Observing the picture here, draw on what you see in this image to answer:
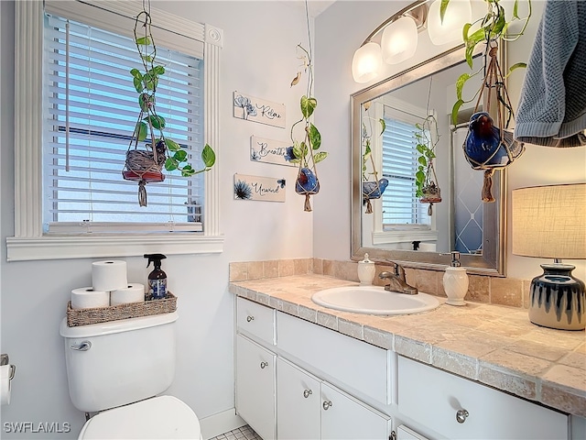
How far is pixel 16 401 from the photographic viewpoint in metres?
1.30

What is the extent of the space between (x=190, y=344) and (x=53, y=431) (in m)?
0.62

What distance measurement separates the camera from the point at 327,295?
59.1 inches

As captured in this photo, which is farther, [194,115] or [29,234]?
[194,115]

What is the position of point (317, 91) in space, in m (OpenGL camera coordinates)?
(0.16, 0.84, -2.14)

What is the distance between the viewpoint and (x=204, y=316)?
68.2 inches

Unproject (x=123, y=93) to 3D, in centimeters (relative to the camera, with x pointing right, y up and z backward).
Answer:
(-80, 59, -154)

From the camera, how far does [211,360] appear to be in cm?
175

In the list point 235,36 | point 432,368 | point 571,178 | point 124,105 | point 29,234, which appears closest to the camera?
point 432,368

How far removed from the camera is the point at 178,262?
5.41ft

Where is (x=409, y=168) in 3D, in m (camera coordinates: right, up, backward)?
(0.57, 0.25, -1.60)

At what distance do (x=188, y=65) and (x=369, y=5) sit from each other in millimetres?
1025

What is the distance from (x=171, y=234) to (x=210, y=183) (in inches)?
12.8

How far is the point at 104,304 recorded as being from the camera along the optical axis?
51.8 inches

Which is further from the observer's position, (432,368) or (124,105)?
(124,105)

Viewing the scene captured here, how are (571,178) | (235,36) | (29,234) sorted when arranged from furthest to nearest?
(235,36) → (29,234) → (571,178)

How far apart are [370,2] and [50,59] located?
157 centimetres

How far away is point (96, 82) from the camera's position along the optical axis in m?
1.48

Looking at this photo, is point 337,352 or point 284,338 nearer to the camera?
point 337,352

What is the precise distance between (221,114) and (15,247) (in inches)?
43.1

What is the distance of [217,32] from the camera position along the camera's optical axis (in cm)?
178

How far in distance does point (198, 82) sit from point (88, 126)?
598 millimetres

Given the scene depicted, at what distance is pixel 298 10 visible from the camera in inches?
83.0
